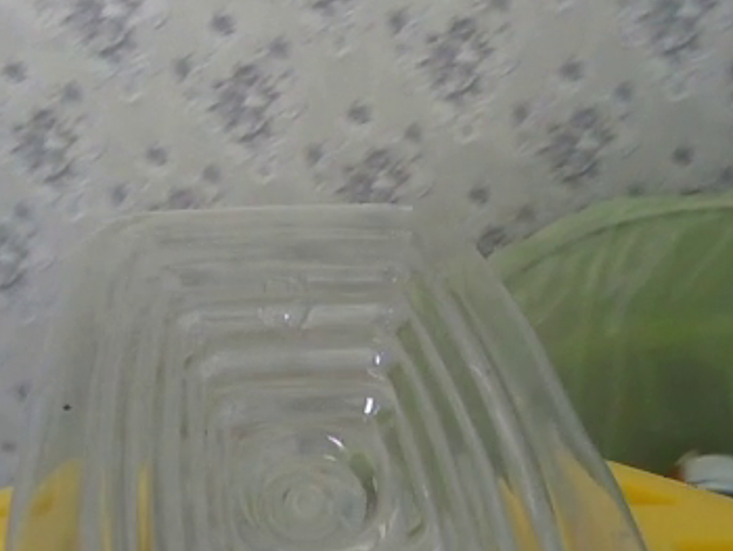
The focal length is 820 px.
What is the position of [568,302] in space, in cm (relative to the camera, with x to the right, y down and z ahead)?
(10.0, 1.3, 41.3)

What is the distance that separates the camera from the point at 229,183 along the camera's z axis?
0.463 m

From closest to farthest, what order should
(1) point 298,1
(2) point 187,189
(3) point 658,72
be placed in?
1. (1) point 298,1
2. (3) point 658,72
3. (2) point 187,189

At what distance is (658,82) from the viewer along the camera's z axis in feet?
1.438

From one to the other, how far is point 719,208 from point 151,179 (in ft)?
0.989

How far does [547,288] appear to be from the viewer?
0.405 meters

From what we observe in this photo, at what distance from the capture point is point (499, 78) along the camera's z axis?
43.3 centimetres

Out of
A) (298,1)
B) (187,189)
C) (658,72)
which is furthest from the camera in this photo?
(187,189)

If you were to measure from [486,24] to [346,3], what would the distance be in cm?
7.4

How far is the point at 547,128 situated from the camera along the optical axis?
45.1cm

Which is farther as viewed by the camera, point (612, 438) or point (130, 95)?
point (612, 438)

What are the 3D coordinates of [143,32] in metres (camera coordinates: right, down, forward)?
(-0.116, -0.126, 0.411)

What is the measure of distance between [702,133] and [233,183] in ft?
0.868

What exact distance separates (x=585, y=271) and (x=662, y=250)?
0.041 metres

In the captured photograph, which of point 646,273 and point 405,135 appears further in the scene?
point 405,135

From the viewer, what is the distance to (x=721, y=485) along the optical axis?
0.421 metres

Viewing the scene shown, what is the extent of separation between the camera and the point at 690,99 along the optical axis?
17.51 inches

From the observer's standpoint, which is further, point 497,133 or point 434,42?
point 497,133

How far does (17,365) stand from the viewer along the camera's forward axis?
1.752ft

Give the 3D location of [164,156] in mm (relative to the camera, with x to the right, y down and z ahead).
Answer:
(-114, -67, 452)

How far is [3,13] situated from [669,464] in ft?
1.434

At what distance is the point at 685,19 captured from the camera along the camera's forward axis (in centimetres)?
41.9

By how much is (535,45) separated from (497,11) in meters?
0.028
